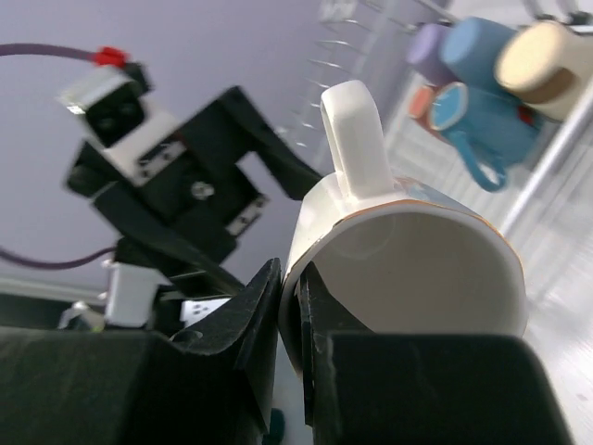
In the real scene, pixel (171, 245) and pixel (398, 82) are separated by sixty-one centimetres, point to point.
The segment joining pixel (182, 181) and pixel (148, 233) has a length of six centimetres.
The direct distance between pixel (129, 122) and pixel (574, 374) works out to forty-six centimetres.
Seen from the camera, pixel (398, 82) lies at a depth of seventy centimetres.
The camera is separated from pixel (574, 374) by thirty-six centimetres.
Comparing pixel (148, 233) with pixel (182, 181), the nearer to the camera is pixel (148, 233).
